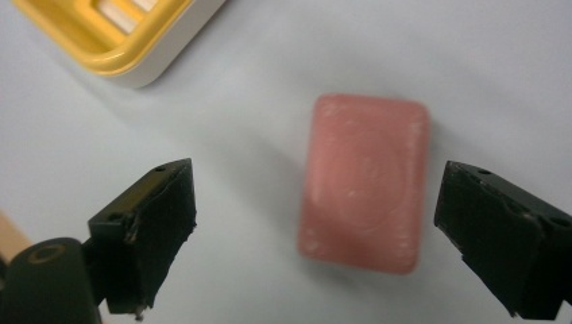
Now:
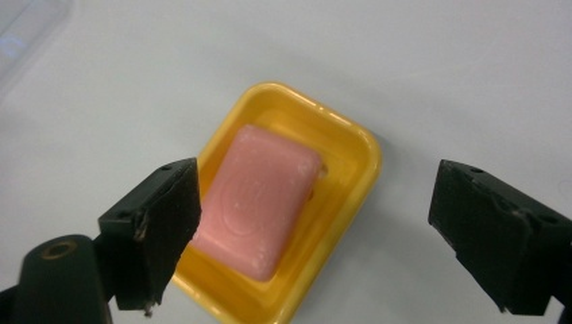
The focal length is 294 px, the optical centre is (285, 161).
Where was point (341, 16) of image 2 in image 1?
out of view
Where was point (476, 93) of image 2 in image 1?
out of view
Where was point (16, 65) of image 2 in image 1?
out of view
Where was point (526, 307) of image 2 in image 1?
on the gripper
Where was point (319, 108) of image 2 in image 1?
out of view
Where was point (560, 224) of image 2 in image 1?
on the gripper
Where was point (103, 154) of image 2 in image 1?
out of view
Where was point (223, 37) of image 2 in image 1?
out of view
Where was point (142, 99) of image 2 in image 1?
out of view
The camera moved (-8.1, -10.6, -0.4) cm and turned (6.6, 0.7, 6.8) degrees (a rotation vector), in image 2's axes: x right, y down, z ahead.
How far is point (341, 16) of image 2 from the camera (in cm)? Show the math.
In image 1: out of view, so can't triangulate
Depth ~ 22.4 cm
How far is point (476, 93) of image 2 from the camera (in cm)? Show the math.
In image 1: out of view, so can't triangulate
Depth ~ 20.0 cm
